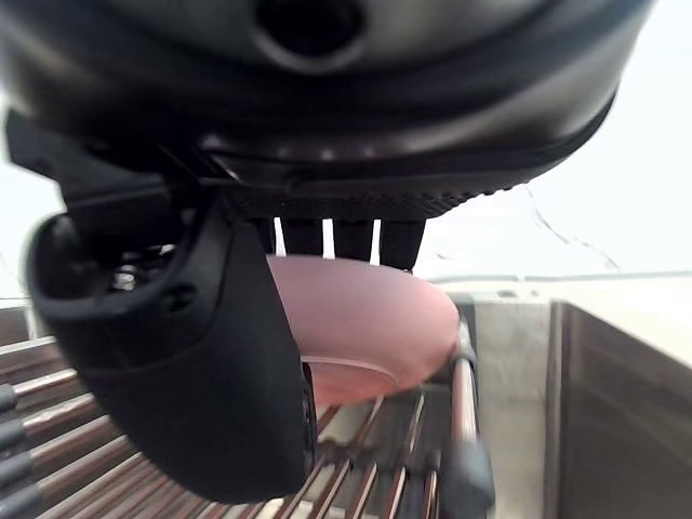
Input: How far is it from the point at column 244, row 334 over to the point at column 79, row 301, in millimetres? Roughly is fine.
Output: Approximately 25 mm.
Input: How far is it from the point at column 243, row 460 over to the point at column 300, row 72, in millimetres? Roughly is fine.
Output: Approximately 73 mm.
Input: How far is it from the point at column 308, row 395 over to the point at column 531, row 125, in millimetres? Roughly is fine.
Output: Approximately 84 mm.
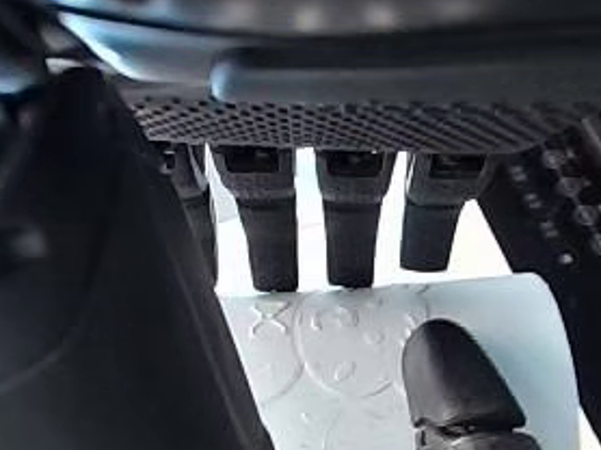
Input: How far is it from the point at column 416, row 182 over to the point at column 528, row 107, in millimetres? Roughly is fine.
Output: Approximately 71 mm.
Input: How far is it from the point at column 346, row 215 over to the point at column 197, row 282, in millimetres? Roughly is fine.
Output: Approximately 77 mm.
Input: How far is it from the point at column 9, row 325 over to the point at column 344, row 342, in millimetres? Roughly is fine.
Output: Approximately 112 mm.
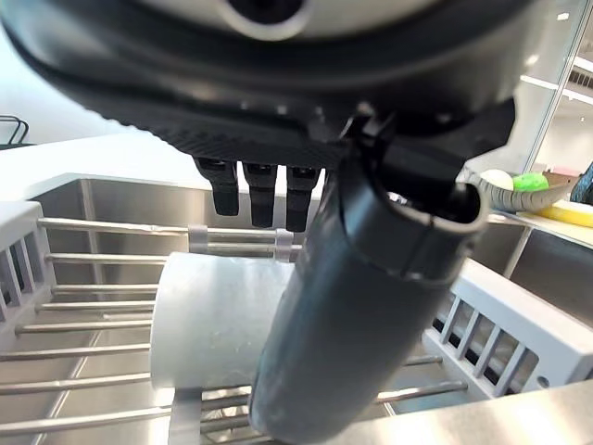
Input: How far is it from the point at column 327, row 377 over to the point at column 452, row 431, in millimetres? Roughly is fine.
Output: Approximately 80 mm.
Input: How far is it from the point at column 269, row 402 over to the point at column 280, row 262, in millimetres? Roughly is fine.
Output: Approximately 116 mm.
Input: How far is it from the point at column 238, row 306 over to the point at column 287, row 273, in millimetres? Roughly is fine.
Output: Approximately 37 mm.
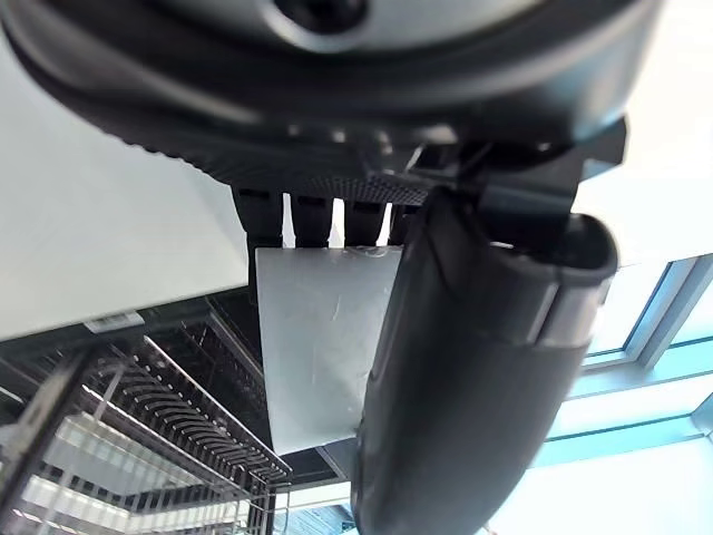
Input: How far is it from the point at column 22, row 231 over to the point at column 94, row 176, in millimetres? Roughly is fine.
Output: Approximately 84 mm.
Input: How far is it from the point at column 142, row 155 over to the point at column 17, row 282, in millimetres? Roughly is fine.
Output: Approximately 183 mm.
Input: How far is it from the point at column 123, row 357 over to the point at column 394, row 456, in millimetres? Roughly is fine.
Output: Approximately 413 mm.
